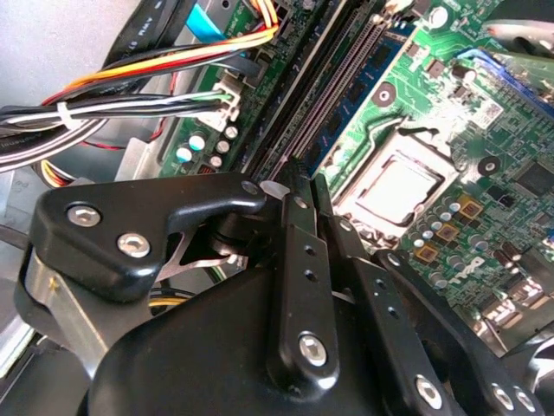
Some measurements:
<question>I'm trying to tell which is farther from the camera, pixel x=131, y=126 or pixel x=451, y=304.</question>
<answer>Pixel x=451, y=304</answer>
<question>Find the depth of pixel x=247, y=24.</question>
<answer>15.1 cm</answer>
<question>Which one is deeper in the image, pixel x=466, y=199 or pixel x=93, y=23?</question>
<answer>Pixel x=466, y=199</answer>
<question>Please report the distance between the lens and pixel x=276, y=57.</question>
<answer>15.6 cm</answer>
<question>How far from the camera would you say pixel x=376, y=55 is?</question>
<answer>15.0 cm</answer>
